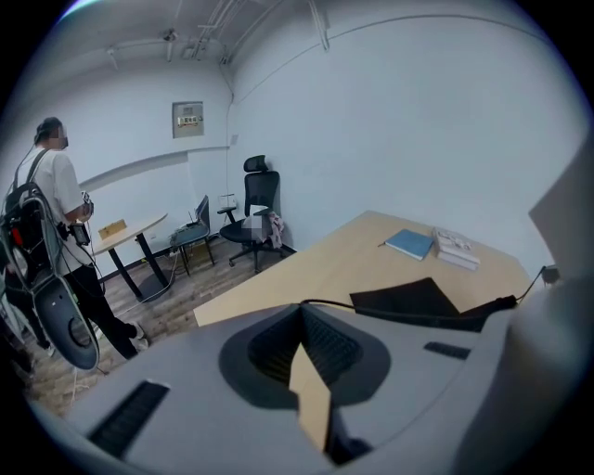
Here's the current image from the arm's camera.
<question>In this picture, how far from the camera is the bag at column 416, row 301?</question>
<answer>9.6 in</answer>
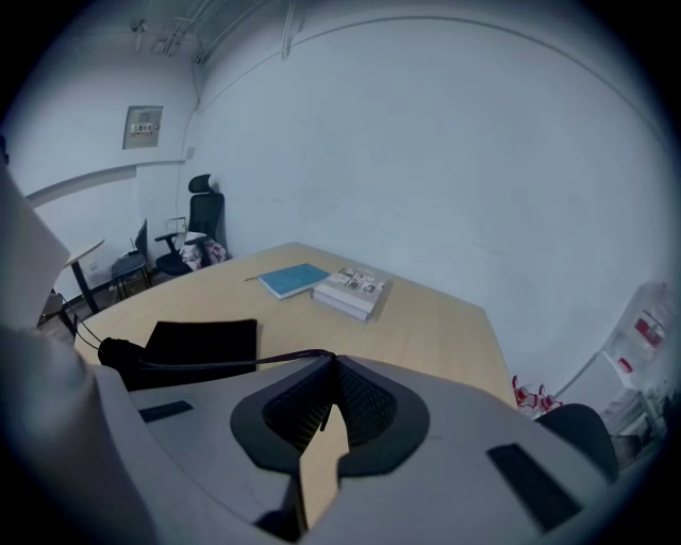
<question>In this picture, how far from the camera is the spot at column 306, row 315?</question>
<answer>13.2 in</answer>
